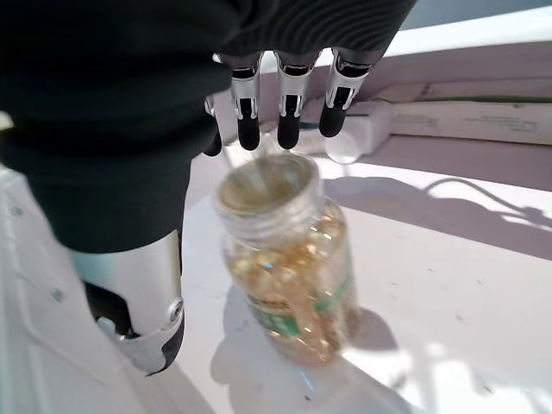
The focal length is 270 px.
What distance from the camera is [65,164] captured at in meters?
0.044

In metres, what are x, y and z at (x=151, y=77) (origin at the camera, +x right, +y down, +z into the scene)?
(-0.020, -0.021, 0.043)

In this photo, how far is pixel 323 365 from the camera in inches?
5.15

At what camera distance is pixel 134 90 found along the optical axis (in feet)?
0.139

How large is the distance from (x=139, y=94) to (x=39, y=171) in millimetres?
21

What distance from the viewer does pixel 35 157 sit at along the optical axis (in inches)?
1.70

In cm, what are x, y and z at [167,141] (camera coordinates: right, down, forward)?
(-2.0, -1.3, 5.0)

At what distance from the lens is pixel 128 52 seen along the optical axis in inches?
1.61

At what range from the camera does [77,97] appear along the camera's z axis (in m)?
0.040

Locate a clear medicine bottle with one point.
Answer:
(289, 259)

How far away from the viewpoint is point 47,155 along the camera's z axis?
0.142 feet

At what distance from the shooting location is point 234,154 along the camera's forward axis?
0.285m
